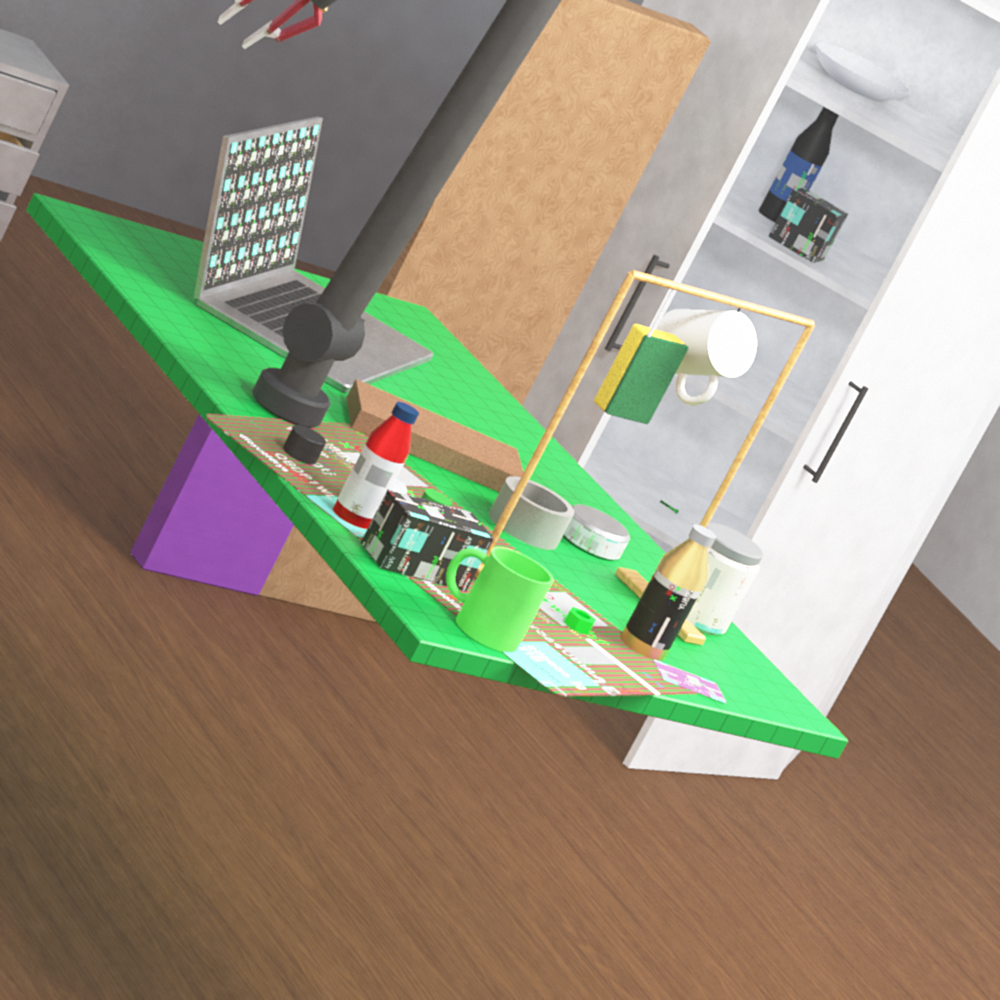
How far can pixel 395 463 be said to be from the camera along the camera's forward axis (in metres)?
4.966

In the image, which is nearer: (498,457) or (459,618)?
(459,618)

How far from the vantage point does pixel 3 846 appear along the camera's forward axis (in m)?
5.409

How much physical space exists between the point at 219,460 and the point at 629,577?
136.1 centimetres

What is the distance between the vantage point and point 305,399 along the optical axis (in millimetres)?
5215

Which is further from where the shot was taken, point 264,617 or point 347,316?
point 264,617

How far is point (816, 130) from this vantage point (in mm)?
7012

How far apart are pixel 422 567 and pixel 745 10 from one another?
1989mm

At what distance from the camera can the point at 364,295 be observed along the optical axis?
204.22 inches

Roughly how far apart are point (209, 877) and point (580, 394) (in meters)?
1.438

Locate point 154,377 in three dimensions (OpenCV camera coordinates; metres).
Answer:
(-0.595, -0.211, 7.392)

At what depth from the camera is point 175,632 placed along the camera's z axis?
6.354 meters

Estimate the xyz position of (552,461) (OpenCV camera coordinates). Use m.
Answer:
(0.069, -0.050, 5.604)

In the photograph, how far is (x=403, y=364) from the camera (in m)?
5.639

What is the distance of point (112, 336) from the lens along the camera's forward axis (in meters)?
7.487

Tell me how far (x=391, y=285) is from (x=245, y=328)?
1030 millimetres

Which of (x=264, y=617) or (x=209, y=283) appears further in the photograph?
(x=264, y=617)
